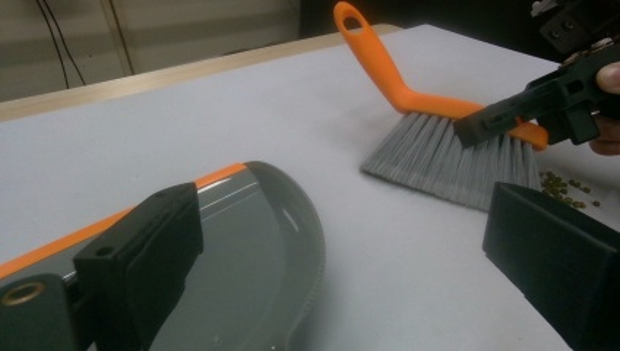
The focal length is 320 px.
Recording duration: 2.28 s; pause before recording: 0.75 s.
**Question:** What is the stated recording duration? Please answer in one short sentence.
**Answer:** The stated recording duration is 2.28 s.

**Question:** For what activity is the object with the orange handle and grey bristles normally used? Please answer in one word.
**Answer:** Sweeping

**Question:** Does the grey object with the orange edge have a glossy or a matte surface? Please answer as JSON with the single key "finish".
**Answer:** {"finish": "glossy"}

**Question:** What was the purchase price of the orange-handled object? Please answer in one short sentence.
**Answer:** The price cannot be determined from the photo.

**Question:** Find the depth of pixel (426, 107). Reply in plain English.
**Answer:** It's roughly 10.0 in from the lens.

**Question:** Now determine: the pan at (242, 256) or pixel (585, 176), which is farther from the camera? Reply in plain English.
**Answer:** Pixel (585, 176) is deeper.

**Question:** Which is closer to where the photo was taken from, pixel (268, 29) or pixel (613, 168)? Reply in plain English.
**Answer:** It looks like pixel (613, 168) is nearer.

